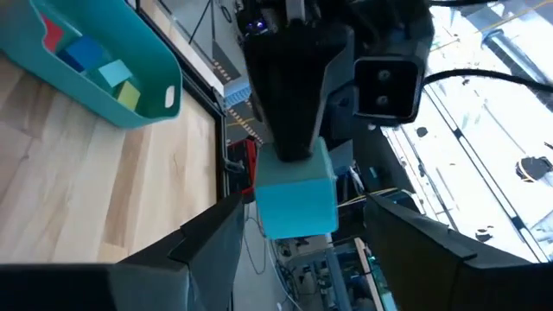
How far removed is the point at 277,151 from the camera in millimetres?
118

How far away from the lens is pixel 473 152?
3.250 meters

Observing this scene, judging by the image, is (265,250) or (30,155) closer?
(30,155)

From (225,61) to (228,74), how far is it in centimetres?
19.8

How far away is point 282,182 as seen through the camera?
10.6 centimetres

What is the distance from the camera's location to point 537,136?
9.612ft

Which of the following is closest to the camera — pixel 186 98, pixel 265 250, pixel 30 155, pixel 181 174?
pixel 30 155

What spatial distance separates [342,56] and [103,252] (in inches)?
12.77

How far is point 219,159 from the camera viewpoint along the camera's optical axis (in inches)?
25.68

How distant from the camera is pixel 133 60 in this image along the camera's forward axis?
17.73 inches

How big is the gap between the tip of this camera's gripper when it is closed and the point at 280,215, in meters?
0.012

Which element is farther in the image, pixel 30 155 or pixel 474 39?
pixel 474 39

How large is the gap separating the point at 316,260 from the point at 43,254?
3163mm

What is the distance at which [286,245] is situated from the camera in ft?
10.908

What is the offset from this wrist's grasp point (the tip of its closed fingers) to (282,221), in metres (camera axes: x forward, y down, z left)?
(0.003, 0.007, 0.010)

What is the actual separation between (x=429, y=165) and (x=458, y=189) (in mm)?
412

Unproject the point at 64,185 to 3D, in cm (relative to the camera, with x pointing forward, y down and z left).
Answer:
(29.6, 3.0, 23.2)

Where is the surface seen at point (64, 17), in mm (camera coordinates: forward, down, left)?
(375, -190, 295)

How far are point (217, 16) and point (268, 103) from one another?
417.3 centimetres

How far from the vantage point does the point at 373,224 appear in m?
0.097

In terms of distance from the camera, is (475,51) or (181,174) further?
(475,51)

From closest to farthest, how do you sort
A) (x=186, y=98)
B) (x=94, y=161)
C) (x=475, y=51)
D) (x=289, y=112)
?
(x=289, y=112)
(x=94, y=161)
(x=186, y=98)
(x=475, y=51)

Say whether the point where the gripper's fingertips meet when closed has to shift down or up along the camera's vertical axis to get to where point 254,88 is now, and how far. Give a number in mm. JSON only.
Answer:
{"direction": "up", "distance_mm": 53}

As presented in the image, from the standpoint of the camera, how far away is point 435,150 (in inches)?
136.39

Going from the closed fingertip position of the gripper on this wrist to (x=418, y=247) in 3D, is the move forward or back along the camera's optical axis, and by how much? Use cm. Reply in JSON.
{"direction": "back", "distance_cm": 3.8}

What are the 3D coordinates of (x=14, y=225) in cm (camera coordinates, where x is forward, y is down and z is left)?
(24.3, 6.0, 23.5)

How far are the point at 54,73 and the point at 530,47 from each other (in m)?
4.227
